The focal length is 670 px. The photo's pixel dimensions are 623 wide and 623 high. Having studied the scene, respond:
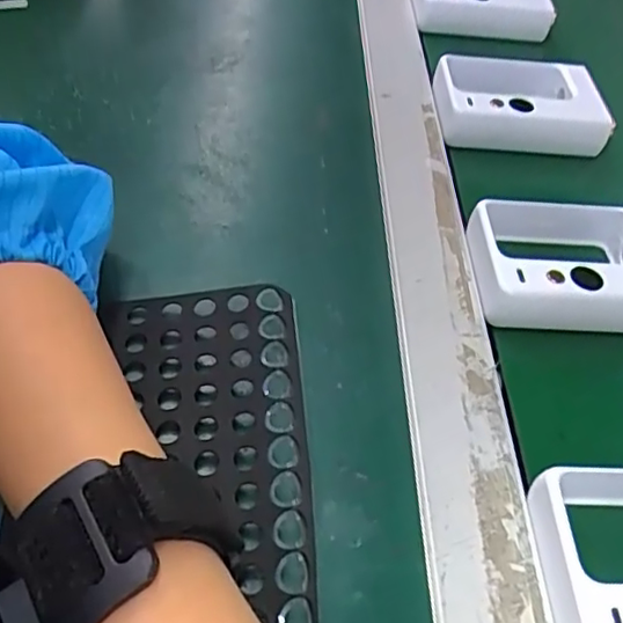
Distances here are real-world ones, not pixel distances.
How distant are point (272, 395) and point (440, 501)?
7.3 cm

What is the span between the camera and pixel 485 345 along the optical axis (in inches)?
11.64

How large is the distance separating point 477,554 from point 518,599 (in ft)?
0.061

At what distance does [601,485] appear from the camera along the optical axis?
0.822 feet

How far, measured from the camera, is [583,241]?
0.341 metres

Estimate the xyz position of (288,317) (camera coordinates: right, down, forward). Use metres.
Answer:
(-0.010, 0.003, 0.281)

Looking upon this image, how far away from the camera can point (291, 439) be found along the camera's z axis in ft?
0.805

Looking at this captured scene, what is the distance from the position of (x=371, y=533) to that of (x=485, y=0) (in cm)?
37.1

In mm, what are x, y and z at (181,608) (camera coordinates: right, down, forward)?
(-28, 64, 147)

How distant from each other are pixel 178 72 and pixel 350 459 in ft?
0.866

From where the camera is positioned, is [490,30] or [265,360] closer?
[265,360]

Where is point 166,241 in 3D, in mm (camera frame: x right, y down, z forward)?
(-70, -34, 320)

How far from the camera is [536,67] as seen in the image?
40.9 centimetres

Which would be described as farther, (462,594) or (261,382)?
(261,382)

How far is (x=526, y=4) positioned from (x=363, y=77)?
13.6 centimetres

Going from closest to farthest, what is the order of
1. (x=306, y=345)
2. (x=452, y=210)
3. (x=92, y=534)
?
(x=92, y=534), (x=306, y=345), (x=452, y=210)

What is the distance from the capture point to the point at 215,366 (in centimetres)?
26.7

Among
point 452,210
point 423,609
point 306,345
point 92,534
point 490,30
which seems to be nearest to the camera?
point 92,534

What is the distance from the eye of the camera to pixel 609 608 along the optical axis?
0.694 ft

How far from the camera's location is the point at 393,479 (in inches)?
9.93

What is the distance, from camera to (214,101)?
38.7 cm

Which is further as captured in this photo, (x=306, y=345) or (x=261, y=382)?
(x=306, y=345)

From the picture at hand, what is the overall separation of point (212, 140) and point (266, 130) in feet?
0.114
